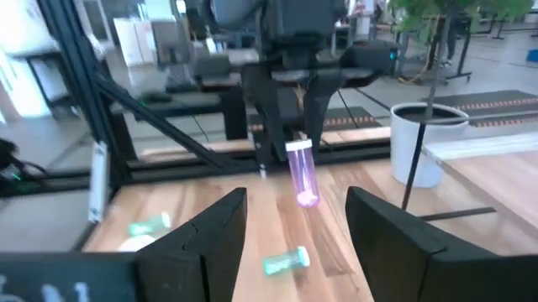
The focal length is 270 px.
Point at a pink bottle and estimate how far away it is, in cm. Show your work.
Location: (302, 171)
Opposite edges: (298, 140), (306, 206)
Size in the image = √((306 − 298)² + (206 − 140)²) = 66 px
Actual size ≈ 6.5 cm
Distance from the camera = focal length × actual size ÷ size in the image = 270 × 6.5 ÷ 66 = 26.6 cm
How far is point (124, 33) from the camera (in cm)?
389.9
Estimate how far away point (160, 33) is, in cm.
390.5
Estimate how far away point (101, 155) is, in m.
0.531
